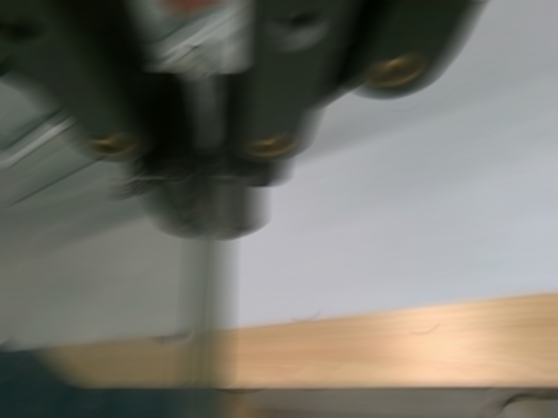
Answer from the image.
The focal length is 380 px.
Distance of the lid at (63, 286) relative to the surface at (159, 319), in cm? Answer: Approximately 7.4 cm
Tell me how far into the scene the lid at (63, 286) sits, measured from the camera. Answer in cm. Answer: Approximately 17.0 cm
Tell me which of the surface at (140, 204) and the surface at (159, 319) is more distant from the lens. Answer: The surface at (140, 204)
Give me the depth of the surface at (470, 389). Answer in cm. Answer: Approximately 134.6 cm
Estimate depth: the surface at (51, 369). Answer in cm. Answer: Approximately 16.0 cm
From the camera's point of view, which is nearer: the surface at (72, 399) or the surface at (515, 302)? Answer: The surface at (72, 399)
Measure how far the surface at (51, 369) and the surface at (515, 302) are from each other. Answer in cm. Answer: Approximately 23.6 cm
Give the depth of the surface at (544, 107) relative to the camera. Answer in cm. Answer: Approximately 13.6 cm
